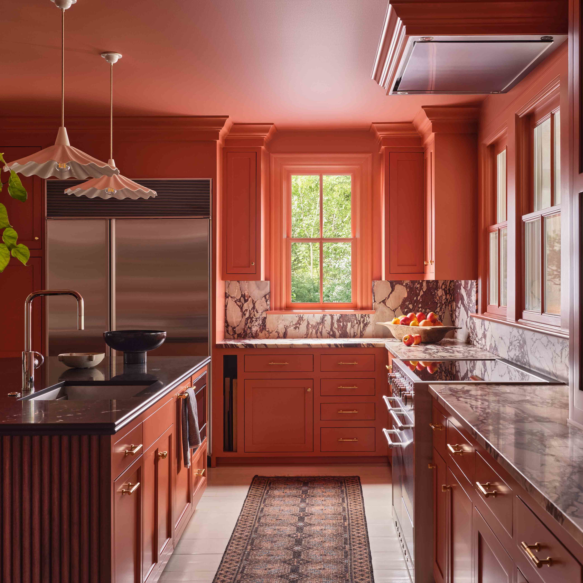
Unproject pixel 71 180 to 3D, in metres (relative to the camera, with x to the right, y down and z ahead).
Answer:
(-1.76, -0.89, 4.15)

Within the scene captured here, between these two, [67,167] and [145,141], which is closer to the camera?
[67,167]

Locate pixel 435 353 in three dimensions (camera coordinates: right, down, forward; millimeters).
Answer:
(914, 391, 3295)

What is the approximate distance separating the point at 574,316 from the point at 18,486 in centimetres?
177

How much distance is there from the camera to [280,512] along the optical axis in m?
3.11

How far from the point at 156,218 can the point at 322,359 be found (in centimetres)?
167

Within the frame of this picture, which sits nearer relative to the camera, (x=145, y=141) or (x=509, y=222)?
(x=509, y=222)

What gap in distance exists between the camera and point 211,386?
3994mm

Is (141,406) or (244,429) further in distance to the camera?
(244,429)

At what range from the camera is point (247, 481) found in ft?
12.1

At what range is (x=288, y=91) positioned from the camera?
344 cm

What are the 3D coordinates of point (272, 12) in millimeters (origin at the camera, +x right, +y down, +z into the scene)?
(-87, -1291, 2402)

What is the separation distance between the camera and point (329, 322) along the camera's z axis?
4484mm

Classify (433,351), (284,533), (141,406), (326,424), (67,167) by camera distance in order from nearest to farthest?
(141,406)
(67,167)
(284,533)
(433,351)
(326,424)

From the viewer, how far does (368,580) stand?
2387 millimetres

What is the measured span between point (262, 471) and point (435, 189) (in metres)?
2.45

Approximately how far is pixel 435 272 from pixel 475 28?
1958mm

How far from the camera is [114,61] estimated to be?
289 centimetres

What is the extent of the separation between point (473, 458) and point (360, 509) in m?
1.75

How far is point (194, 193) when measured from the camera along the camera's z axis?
402cm

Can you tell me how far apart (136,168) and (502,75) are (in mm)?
2753

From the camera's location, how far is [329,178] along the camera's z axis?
15.1 ft

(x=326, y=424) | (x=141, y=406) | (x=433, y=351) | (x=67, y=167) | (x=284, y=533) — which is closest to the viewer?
(x=141, y=406)
